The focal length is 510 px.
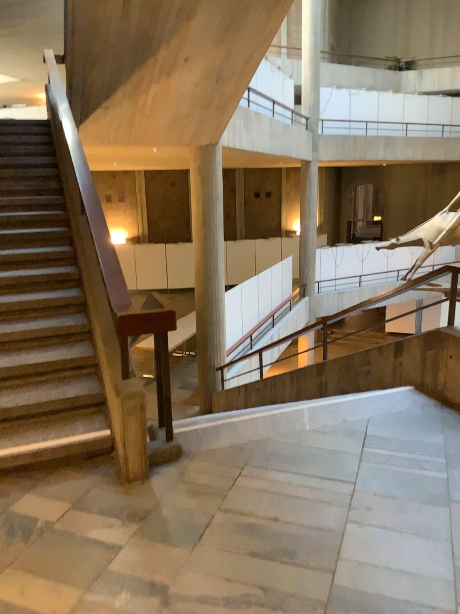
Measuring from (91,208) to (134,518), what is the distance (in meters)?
2.14

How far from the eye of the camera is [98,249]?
3414 millimetres

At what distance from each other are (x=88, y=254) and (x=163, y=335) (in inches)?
40.5

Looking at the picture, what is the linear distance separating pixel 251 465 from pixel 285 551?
72 centimetres

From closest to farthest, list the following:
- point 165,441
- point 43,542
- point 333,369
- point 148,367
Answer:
point 43,542
point 165,441
point 148,367
point 333,369

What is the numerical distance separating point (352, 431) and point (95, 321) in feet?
5.85

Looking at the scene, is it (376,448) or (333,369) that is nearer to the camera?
(376,448)

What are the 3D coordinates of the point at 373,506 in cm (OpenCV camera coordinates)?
(70, 100, 247)

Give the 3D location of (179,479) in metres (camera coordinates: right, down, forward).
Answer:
(-0.27, 0.97, 2.76)

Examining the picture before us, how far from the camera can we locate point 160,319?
2.67 metres

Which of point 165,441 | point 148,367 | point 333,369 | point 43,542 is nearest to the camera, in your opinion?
point 43,542

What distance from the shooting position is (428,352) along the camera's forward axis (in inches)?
148

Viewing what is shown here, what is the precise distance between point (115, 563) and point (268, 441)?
4.11ft

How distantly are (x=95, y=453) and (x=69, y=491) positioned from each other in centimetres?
36

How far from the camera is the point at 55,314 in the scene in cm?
385

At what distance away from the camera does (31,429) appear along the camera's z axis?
311 centimetres

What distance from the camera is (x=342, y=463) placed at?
287 centimetres

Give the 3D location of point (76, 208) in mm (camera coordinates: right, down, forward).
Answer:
(-1090, -654, 3645)

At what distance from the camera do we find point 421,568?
2.07 meters

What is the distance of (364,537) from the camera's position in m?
2.26

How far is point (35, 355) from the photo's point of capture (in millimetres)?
3615
